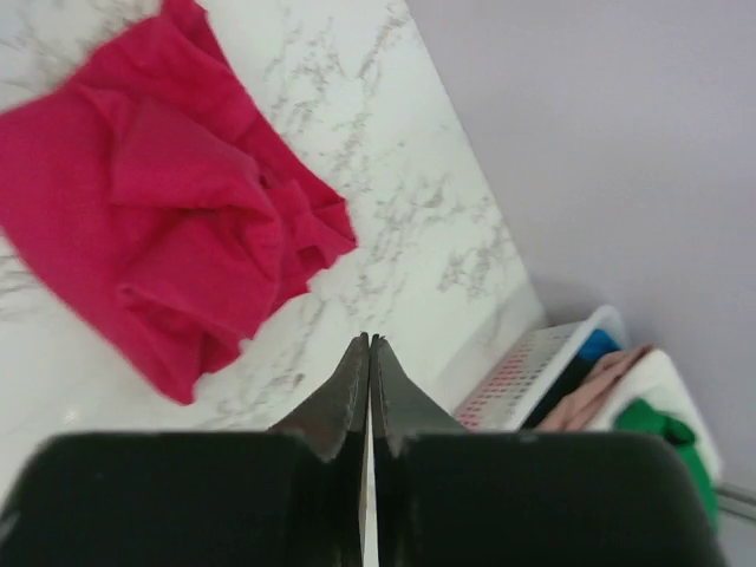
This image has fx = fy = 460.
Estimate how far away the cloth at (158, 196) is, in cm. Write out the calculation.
Actual span ≈ 20.1 cm
Edges: (71, 78), (257, 329)
Apparent span = √((257 − 71)² + (329 − 78)²) = 312 px
Distance from the camera = focal length × actual span / apparent span = 460 × 20.1 / 312 = 29.6 cm
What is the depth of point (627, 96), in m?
0.385
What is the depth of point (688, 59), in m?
0.341
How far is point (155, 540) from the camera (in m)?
0.030
